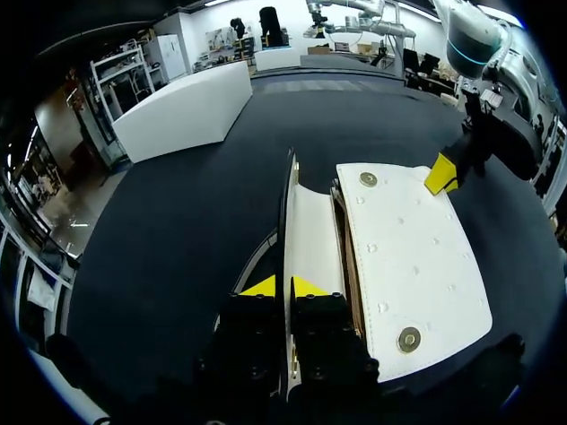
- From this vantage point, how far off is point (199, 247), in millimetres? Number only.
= 224
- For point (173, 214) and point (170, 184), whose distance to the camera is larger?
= point (170, 184)
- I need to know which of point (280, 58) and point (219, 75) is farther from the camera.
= point (280, 58)
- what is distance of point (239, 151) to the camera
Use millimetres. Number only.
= 356
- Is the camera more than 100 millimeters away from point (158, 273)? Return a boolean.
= true
